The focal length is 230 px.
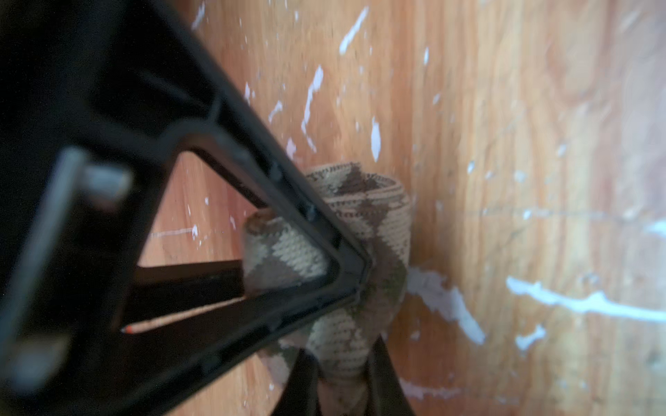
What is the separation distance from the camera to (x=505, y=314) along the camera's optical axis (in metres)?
0.08

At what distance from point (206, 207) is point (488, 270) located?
0.22 meters

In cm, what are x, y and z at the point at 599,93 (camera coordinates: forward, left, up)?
(6.3, -7.1, 2.7)

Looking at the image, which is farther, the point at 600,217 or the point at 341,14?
the point at 341,14

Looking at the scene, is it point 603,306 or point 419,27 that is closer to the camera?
point 603,306

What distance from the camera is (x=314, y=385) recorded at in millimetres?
61

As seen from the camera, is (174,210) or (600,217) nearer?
(600,217)

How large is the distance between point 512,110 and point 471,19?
3.2 cm

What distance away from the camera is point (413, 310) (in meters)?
0.10

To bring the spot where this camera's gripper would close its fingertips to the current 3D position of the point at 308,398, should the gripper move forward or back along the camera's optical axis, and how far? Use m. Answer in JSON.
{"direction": "back", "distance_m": 0.036}

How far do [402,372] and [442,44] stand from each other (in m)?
0.13

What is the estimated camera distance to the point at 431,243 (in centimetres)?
9.4

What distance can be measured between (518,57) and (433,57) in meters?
0.03

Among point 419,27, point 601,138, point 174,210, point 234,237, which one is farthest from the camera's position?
point 174,210

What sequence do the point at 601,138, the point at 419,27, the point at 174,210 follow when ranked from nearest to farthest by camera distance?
the point at 601,138, the point at 419,27, the point at 174,210

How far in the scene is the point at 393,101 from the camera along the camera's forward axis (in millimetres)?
97

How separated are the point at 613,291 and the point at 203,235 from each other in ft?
0.85

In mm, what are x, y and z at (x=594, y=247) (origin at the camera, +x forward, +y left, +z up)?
(66, -73, -13)

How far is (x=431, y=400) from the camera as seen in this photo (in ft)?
0.33

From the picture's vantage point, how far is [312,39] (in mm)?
120

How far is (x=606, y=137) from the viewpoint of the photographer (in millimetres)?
63

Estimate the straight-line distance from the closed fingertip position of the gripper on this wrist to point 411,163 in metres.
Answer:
0.07

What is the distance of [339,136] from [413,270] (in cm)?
6.8

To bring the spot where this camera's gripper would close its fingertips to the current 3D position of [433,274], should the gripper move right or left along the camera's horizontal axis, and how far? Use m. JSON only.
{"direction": "right", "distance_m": 0.039}

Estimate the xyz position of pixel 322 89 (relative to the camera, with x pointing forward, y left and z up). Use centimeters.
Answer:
(11.9, 0.8, 5.3)

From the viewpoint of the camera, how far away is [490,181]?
0.08 meters

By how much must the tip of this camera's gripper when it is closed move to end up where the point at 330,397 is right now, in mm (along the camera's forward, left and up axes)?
(-33, 1, 3)
